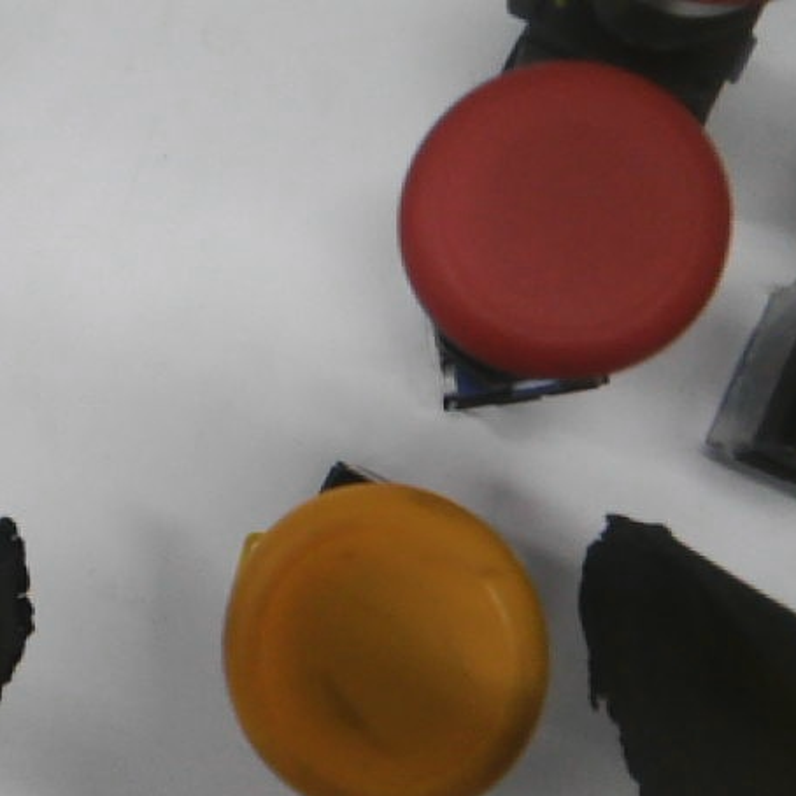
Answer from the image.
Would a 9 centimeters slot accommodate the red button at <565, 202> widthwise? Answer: yep
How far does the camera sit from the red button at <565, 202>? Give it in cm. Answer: 10.1 centimeters
